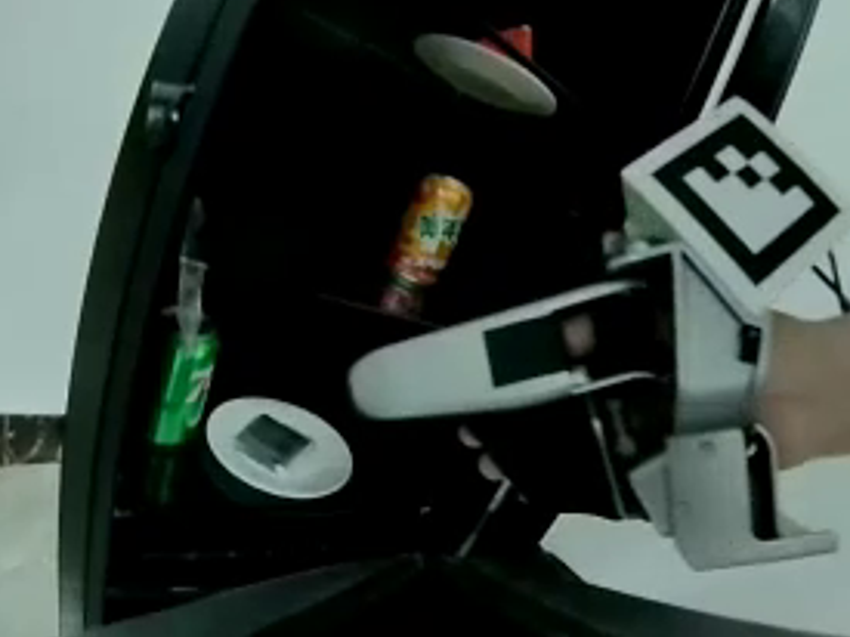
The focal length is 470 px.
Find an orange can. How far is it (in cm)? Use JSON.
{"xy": [431, 239], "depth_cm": 45.2}
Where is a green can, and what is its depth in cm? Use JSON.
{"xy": [183, 388], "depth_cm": 36.1}
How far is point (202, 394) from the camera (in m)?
0.379
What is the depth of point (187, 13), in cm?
16.3
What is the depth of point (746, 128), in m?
0.141
